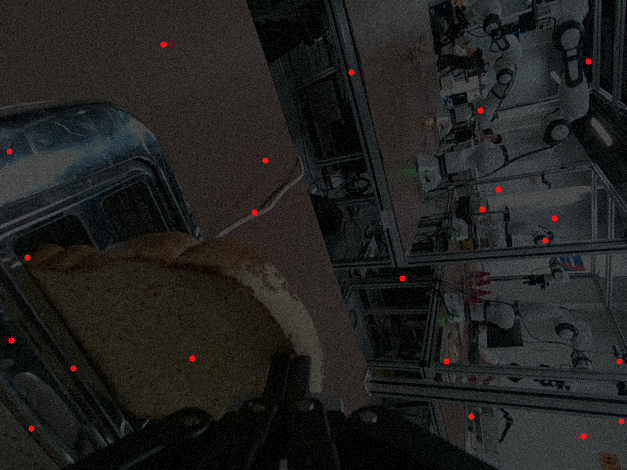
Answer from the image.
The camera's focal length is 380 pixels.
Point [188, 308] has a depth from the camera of 6 inches.
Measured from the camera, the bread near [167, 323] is 7 inches away.
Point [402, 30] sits 79 inches from the camera.
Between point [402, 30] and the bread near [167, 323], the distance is 88 inches.
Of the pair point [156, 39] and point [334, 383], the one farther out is point [334, 383].
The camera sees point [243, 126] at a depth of 26 inches.
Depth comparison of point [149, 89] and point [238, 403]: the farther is point [149, 89].
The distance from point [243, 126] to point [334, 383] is 24 inches.
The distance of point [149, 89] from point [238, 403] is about 18 inches.
